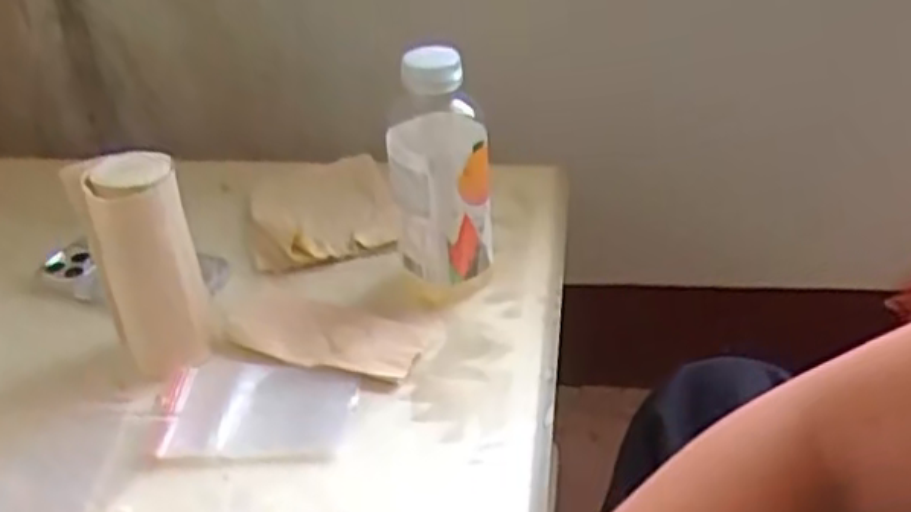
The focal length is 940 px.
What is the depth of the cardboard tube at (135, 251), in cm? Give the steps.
Edges: (111, 154), (188, 366)
Actual size ~ 14.6 cm
Size in pixels = sqrt((188 - 111)**2 + (366 - 154)**2) = 226 px
Depth = focal length * actual size / size in pixels = 940 * 14.6 / 226 = 60.7 cm
